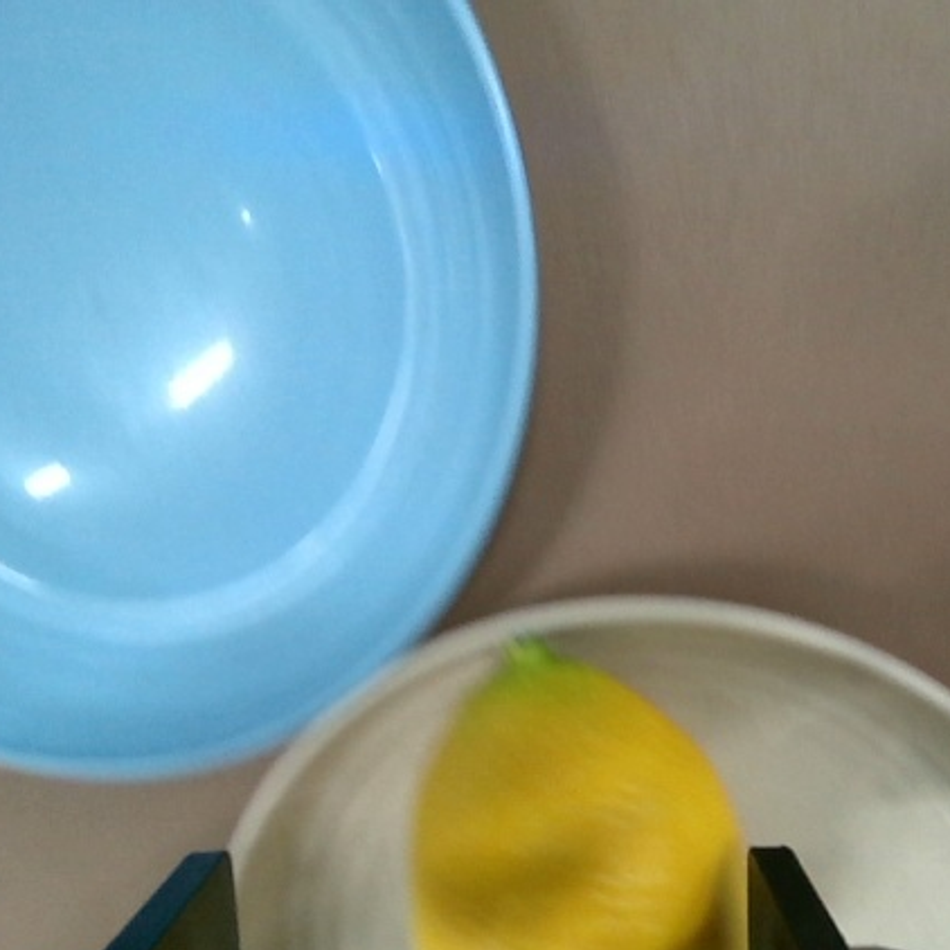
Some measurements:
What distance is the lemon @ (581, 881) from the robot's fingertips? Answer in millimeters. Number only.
20
